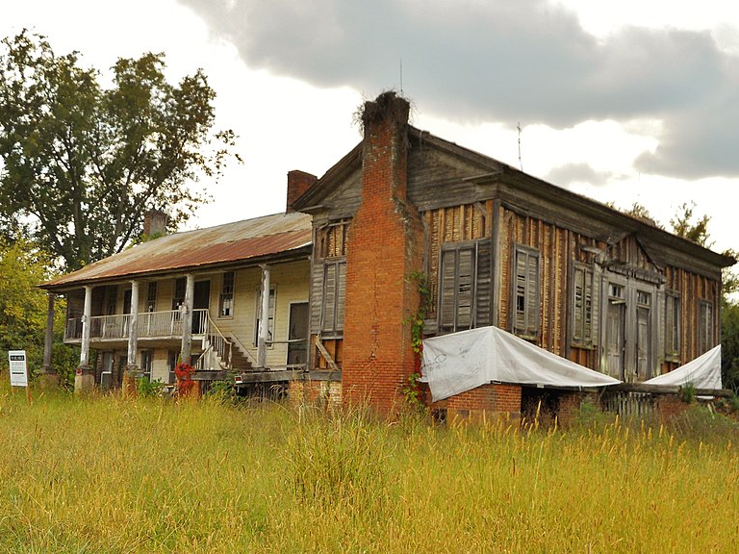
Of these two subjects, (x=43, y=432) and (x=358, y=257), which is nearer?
(x=43, y=432)

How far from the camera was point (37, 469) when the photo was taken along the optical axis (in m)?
9.07

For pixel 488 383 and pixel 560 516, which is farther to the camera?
pixel 488 383

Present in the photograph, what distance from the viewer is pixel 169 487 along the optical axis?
814 cm

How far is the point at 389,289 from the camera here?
17.2 meters

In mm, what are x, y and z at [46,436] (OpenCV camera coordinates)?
(-4260, 2101, 11286)

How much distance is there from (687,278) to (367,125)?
10009mm

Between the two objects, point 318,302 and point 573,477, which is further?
point 318,302

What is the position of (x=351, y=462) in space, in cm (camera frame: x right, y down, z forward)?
(-16, 170, 787)

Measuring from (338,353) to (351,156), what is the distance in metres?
4.34

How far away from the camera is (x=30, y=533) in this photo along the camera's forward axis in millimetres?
7070

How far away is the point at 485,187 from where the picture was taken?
16.7m

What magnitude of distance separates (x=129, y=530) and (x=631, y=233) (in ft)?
52.1

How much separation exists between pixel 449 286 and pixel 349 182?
3.67 m

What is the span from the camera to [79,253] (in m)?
43.6

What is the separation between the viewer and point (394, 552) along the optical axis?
6.14 metres

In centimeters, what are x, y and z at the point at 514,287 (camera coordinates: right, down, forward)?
(283, 20, 1673)

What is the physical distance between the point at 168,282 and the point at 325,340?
12.5m

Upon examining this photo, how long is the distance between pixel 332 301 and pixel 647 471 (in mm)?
11504

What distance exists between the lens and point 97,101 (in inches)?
1691

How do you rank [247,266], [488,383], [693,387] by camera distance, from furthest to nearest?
[247,266], [693,387], [488,383]

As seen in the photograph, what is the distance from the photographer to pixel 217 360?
77.3 ft

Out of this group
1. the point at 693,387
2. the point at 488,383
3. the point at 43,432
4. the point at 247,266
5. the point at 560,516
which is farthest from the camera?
the point at 247,266
